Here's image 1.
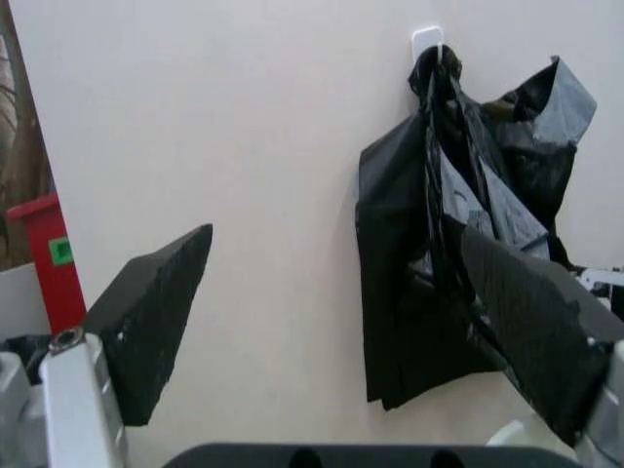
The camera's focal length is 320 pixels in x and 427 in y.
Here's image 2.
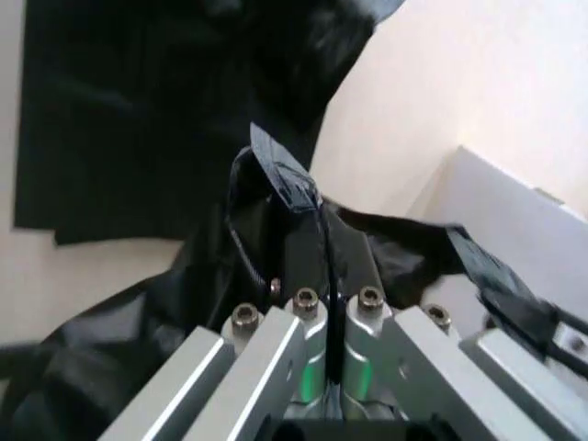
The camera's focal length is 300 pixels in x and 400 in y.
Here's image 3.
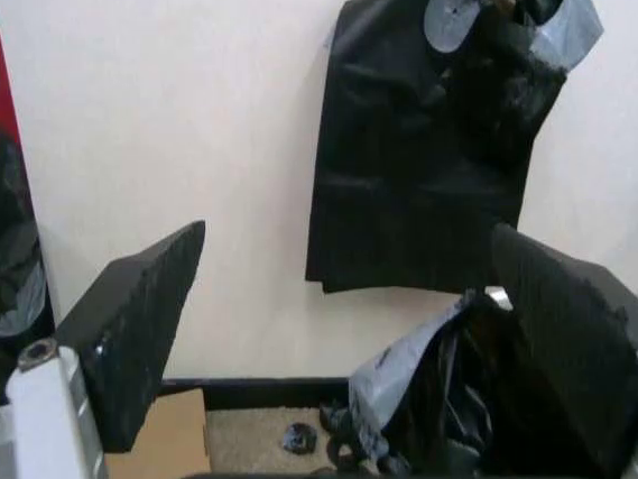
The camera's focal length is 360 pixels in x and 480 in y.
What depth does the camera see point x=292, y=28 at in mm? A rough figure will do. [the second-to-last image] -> 318 mm
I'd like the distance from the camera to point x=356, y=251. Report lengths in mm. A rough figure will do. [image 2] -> 109 mm
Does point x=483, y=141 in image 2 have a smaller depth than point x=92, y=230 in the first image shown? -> no
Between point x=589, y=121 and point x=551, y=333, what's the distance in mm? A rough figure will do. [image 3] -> 642 mm
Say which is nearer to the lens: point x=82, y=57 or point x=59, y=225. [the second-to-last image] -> point x=82, y=57
